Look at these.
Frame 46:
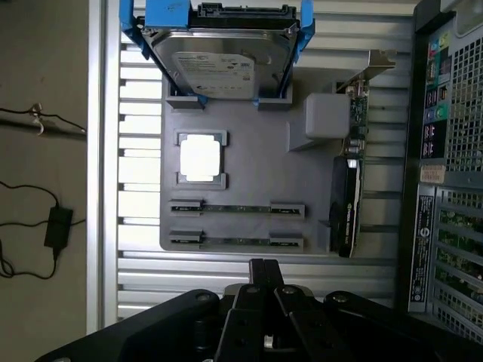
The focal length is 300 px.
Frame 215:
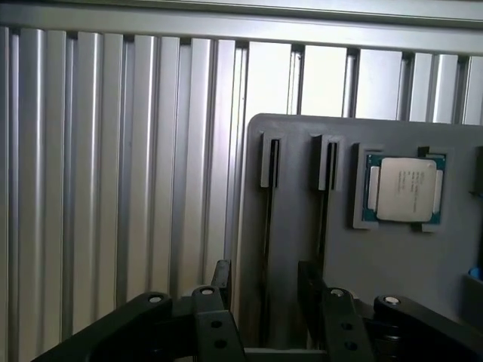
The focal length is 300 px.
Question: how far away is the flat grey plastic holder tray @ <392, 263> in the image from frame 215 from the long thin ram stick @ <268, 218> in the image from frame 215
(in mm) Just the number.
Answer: 96

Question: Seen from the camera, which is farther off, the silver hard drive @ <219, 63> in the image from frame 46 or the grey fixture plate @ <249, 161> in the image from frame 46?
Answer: grey fixture plate

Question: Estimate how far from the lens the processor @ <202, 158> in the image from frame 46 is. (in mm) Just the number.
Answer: 319

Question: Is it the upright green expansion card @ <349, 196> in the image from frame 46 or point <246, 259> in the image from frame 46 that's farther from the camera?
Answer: point <246, 259> in the image from frame 46

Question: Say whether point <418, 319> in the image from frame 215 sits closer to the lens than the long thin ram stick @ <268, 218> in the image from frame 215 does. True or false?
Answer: True

